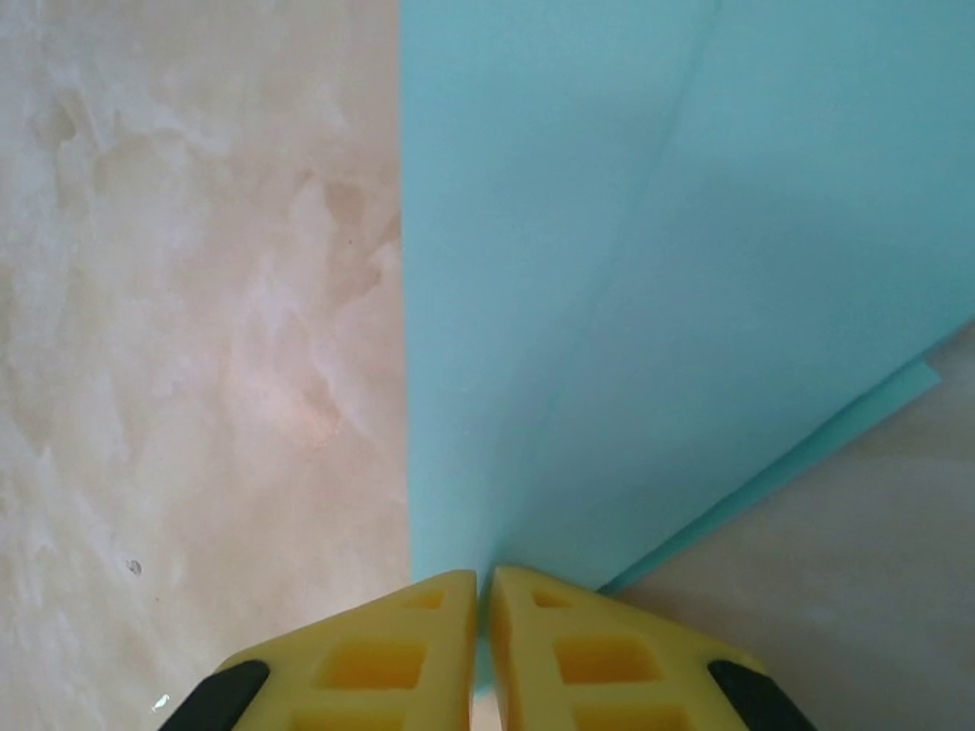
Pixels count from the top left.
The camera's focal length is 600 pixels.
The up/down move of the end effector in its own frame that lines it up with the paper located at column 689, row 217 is 5.7 centimetres up.
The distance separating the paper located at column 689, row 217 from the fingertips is 6.3 centimetres.
